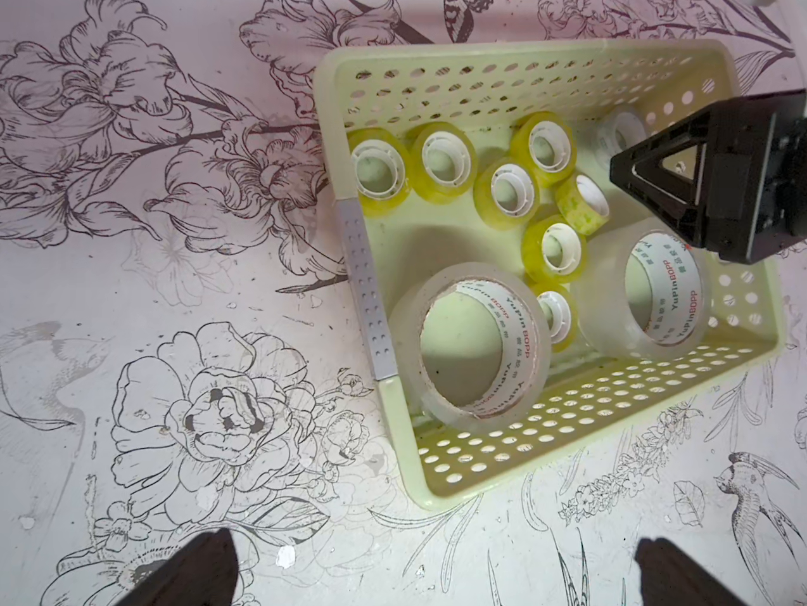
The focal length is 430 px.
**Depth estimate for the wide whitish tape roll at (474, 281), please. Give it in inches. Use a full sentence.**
Measured from the camera, the wide whitish tape roll at (474, 281) is 10.3 inches away.

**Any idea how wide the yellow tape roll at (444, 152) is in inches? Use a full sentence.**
The yellow tape roll at (444, 152) has a width of 1.8 inches.

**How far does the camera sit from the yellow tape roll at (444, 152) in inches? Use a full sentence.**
The z-distance from the camera to the yellow tape roll at (444, 152) is 11.7 inches.

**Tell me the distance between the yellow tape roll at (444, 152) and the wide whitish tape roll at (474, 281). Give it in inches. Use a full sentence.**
Between the yellow tape roll at (444, 152) and the wide whitish tape roll at (474, 281), the distance is 3.7 inches.

